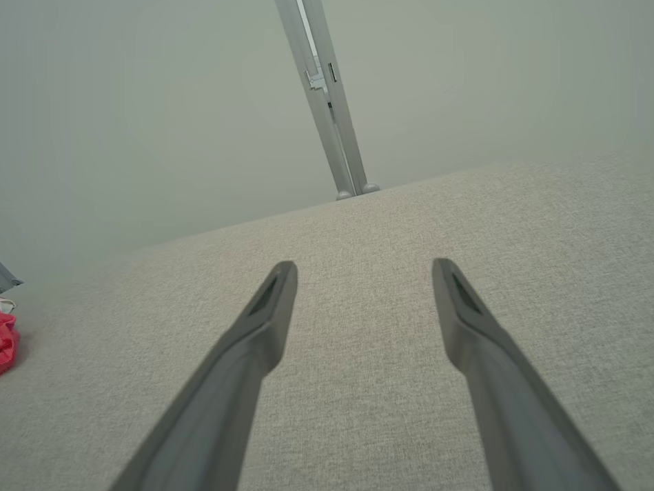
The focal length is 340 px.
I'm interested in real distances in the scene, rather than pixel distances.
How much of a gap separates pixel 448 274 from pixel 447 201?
1.005 feet

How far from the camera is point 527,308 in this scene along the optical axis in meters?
0.23

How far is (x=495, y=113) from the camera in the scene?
68.4cm

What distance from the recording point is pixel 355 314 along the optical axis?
10.55 inches

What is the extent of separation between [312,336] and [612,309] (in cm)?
20.8

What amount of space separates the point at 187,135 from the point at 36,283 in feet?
1.28

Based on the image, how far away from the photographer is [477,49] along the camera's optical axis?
24.45 inches

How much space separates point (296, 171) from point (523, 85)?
0.51 m

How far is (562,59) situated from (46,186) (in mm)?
1173

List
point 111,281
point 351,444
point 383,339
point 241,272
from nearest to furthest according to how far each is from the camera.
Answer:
point 351,444
point 383,339
point 241,272
point 111,281

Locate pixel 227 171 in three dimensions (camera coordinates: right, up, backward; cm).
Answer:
(-22.5, 16.9, -79.1)

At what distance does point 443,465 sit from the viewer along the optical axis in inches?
6.68

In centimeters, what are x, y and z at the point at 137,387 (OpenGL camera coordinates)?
(-15.1, -11.3, -27.9)

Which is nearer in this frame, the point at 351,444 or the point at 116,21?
the point at 351,444

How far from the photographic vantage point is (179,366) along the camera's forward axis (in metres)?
0.28

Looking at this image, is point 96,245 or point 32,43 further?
point 96,245

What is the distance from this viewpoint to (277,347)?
86 mm

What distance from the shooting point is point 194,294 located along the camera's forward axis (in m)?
0.36

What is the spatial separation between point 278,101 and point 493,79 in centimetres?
43.7

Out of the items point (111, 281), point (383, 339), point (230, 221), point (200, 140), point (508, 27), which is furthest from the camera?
point (230, 221)

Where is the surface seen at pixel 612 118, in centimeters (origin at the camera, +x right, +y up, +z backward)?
(61.3, 27.2, -66.6)

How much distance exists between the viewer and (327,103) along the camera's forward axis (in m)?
0.70

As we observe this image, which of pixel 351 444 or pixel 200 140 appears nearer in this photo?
pixel 351 444
